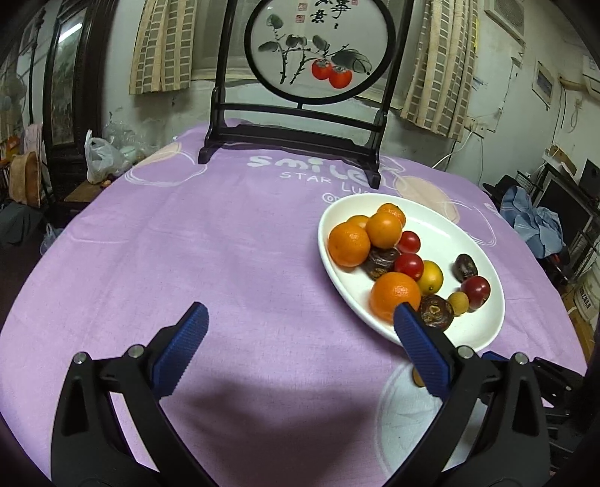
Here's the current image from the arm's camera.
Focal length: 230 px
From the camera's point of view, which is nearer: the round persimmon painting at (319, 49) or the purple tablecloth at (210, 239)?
The purple tablecloth is nearer.
